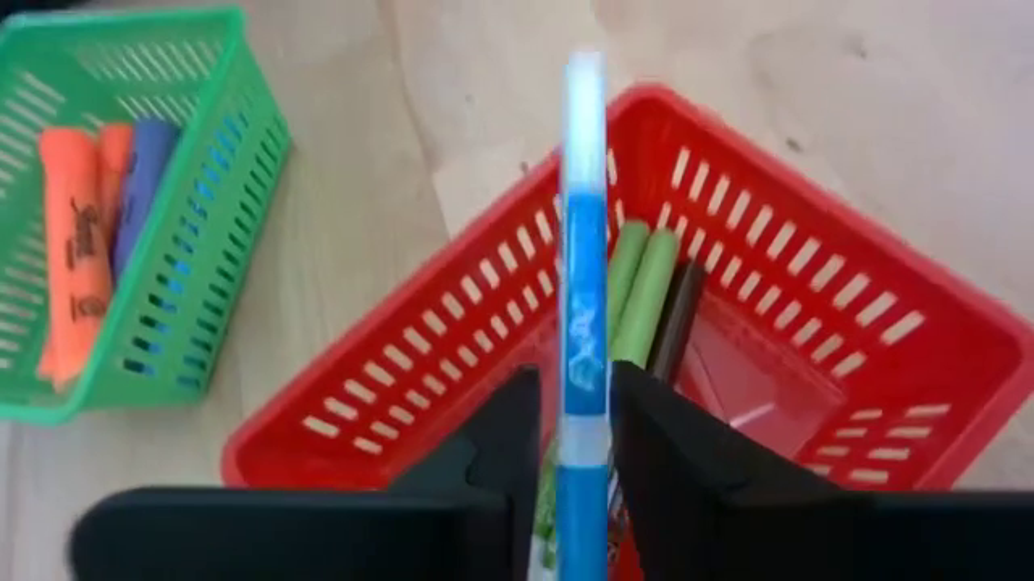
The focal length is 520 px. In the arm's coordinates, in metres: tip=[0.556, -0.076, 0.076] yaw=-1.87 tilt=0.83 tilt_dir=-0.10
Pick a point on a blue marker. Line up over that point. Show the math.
Blue marker: pixel (582, 339)
Spot straight below the gripper: (571, 380)
Error right in the image: about 0.004 m
Error up in the image: about 0.003 m
Image right, in the arm's axes = (cos(yaw), sin(yaw)) = (cos(-1.87), sin(-1.87)) = (-0.295, -0.956)
Image up, in the arm's axes = (-sin(yaw), cos(yaw)) = (0.956, -0.295)
Move = error right * image right + error up * image up = 0.004 * (-0.295, -0.956) + 0.003 * (0.956, -0.295) = (0.002, -0.005) m
Goal = tip + move = (0.556, -0.076) + (0.002, -0.005) = (0.558, -0.081) m
Length of the move = sqrt(0.002^2 + (-0.005)^2) = 0.005 m
Lined up already (within 0.02 m)? 0.005 < 0.02, so yes
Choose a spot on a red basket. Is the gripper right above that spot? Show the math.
Red basket: pixel (808, 323)
Spot straight below the gripper: (571, 380)
Error right in the image: about 0.062 m
Error up in the image: about 0.024 m
Image right, in the arm's axes = (cos(yaw), sin(yaw)) = (cos(-1.87), sin(-1.87)) = (-0.295, -0.956)
Image up, in the arm's axes = (-sin(yaw), cos(yaw)) = (0.956, -0.295)
Move = error right * image right + error up * image up = 0.062 * (-0.295, -0.956) + 0.024 * (0.956, -0.295) = (0.005, -0.066) m
Goal = tip + move = (0.556, -0.076) + (0.005, -0.066) = (0.561, -0.142) m
Length of the move = sqrt(0.005^2 + (-0.066)^2) = 0.066 m
Lined up (within 0.02 m)? 0.066 >= 0.02, so no
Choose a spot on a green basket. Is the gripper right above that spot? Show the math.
Green basket: pixel (194, 242)
Spot straight below the gripper: (571, 380)
Error right in the image: about -0.125 m
Error up in the image: about 0.060 m
Image right, in the arm's axes = (cos(yaw), sin(yaw)) = (cos(-1.87), sin(-1.87)) = (-0.295, -0.956)
Image up, in the arm's axes = (-sin(yaw), cos(yaw)) = (0.956, -0.295)
Move = error right * image right + error up * image up = -0.125 * (-0.295, -0.956) + 0.060 * (0.956, -0.295) = (0.094, 0.102) m
Goal = tip + move = (0.556, -0.076) + (0.094, 0.102) = (0.650, 0.026) m
Length of the move = sqrt(0.094^2 + 0.102^2) = 0.139 m
Lined up (within 0.02 m)? 0.139 >= 0.02, so no
